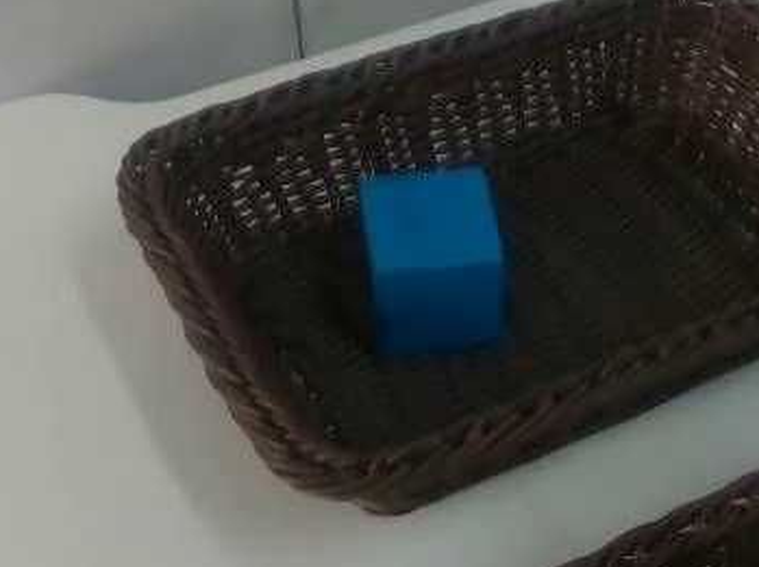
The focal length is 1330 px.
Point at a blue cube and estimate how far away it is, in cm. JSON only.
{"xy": [429, 222], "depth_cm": 50.5}
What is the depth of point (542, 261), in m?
0.572
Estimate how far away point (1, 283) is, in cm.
56.5
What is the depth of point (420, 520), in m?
0.512
